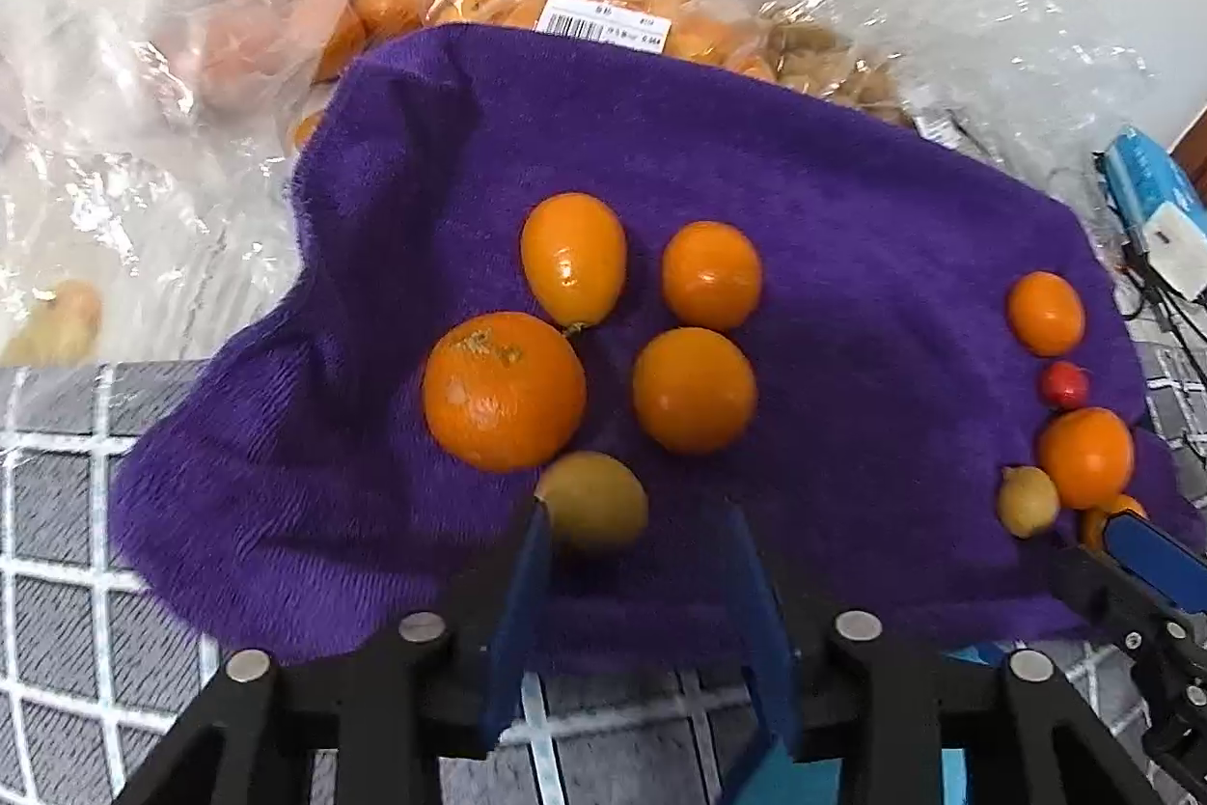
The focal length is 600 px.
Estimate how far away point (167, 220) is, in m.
0.151
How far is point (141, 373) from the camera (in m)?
0.133
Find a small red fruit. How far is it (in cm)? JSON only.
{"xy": [1063, 383], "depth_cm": 20.6}
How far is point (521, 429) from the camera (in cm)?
13.4
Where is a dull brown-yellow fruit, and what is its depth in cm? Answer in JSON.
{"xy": [597, 505], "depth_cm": 13.4}
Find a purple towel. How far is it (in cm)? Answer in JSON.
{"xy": [291, 510], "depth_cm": 10.6}
